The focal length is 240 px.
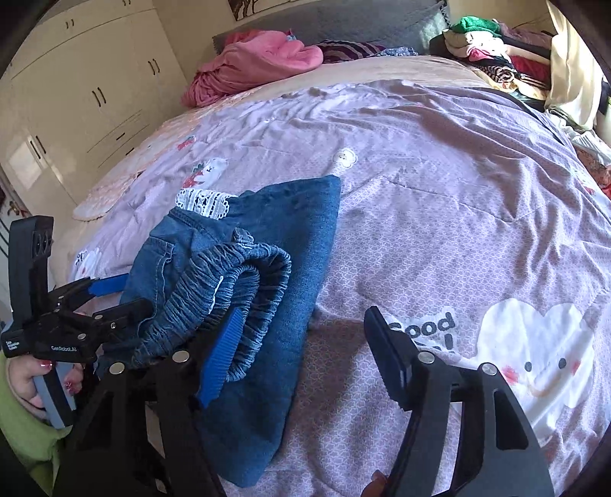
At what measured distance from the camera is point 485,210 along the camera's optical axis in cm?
15.4

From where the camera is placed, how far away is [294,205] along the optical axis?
0.593ft

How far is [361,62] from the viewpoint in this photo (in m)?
0.98

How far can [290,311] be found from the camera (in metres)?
0.14

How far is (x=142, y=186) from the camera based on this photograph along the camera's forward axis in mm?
409

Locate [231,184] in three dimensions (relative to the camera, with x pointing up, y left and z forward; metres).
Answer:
(0.087, 0.093, 0.286)

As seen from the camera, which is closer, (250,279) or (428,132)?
(250,279)

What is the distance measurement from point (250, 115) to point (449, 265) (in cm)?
53.4

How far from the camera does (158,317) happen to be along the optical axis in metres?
0.12

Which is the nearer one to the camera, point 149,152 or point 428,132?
point 428,132

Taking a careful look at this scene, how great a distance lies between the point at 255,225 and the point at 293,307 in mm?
83

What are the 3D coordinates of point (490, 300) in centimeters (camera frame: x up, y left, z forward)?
(-3.2, -12.3, 11.5)

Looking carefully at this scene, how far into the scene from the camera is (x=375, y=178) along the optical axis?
0.23 metres

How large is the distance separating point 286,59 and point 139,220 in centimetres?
118.1

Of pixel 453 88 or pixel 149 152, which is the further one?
pixel 149 152

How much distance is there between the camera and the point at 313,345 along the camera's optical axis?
0.13 metres

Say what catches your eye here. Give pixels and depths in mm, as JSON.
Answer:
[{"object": "gathered elastic waistband", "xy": [228, 275], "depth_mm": 135}, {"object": "pink blanket", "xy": [259, 61], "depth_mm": 914}]

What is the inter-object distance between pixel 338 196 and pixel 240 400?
6.26 inches
